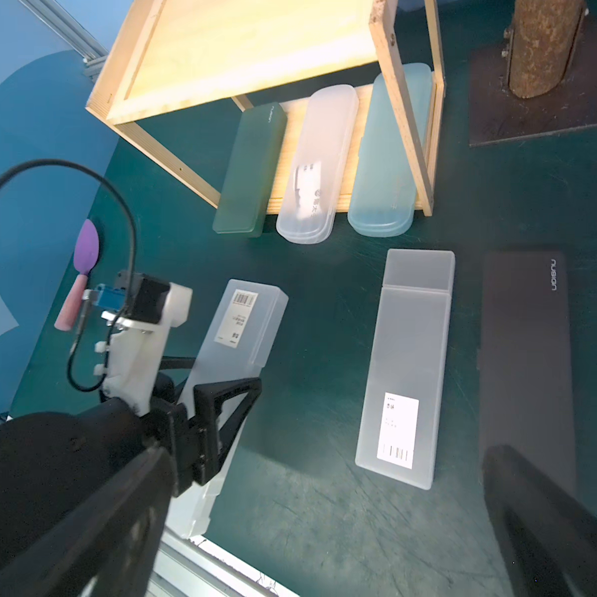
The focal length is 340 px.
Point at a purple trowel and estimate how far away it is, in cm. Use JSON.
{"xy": [85, 247], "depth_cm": 67.7}
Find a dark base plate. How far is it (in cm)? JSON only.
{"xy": [583, 104], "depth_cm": 36.0}
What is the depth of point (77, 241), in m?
0.717
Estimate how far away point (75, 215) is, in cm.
71.5
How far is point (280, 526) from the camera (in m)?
0.358
